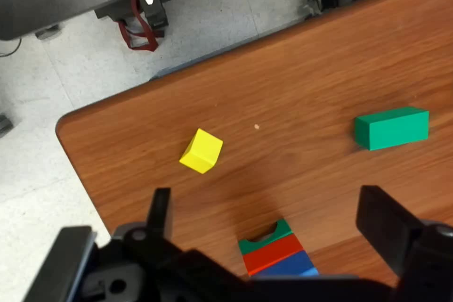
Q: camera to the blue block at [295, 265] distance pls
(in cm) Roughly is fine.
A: about 33 cm
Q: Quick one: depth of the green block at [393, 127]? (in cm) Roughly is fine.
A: about 35 cm
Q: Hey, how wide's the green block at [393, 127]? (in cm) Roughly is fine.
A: about 4 cm
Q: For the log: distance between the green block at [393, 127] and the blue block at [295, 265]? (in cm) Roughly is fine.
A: about 17 cm
